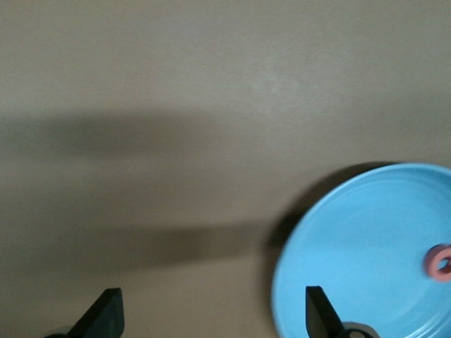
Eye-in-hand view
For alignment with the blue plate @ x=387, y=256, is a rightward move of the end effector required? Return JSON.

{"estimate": true}

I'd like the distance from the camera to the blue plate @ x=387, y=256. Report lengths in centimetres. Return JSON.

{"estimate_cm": 26.6}

